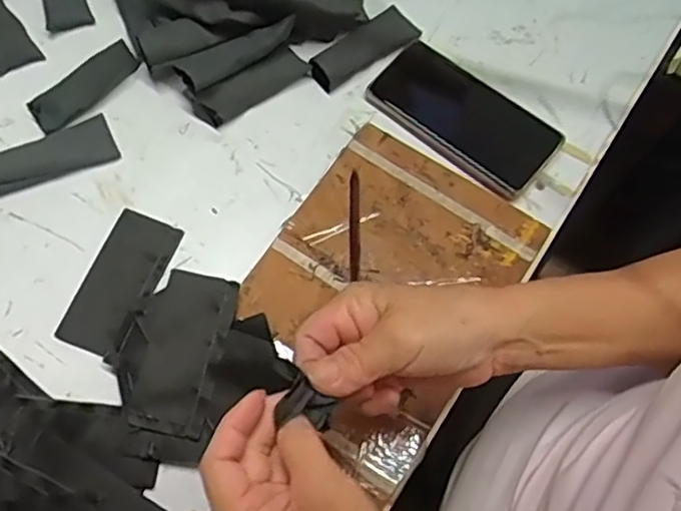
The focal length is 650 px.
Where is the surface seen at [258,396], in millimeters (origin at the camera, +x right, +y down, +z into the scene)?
(-41, 70, 324)

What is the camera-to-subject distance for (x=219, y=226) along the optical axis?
0.535m

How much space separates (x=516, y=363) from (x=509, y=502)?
120mm

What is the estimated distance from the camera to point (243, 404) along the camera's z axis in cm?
32.0

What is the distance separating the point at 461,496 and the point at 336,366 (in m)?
0.195

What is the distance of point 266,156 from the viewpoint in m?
0.560

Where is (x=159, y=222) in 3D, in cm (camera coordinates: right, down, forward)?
(-14.9, -2.7, 53.4)

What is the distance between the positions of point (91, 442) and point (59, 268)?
146 millimetres

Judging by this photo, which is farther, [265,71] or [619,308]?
[265,71]

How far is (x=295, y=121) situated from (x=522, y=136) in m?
0.194

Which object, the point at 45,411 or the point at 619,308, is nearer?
the point at 619,308

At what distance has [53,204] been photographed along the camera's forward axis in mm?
537

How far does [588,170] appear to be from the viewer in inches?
21.76

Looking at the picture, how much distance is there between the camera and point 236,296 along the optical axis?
48.5cm

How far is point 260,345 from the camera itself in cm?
47.8

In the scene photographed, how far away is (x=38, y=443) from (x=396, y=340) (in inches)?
11.45

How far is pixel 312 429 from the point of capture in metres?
0.321

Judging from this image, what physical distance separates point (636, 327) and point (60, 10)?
21.76 inches

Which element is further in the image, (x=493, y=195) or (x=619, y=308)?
(x=493, y=195)

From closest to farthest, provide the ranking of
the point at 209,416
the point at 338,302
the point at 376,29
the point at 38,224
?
the point at 338,302 < the point at 209,416 < the point at 38,224 < the point at 376,29

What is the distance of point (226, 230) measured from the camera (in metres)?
0.535

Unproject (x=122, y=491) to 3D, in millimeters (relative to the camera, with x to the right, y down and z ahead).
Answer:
(-151, 164, 450)

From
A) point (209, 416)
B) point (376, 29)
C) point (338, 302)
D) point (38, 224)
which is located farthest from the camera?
point (376, 29)
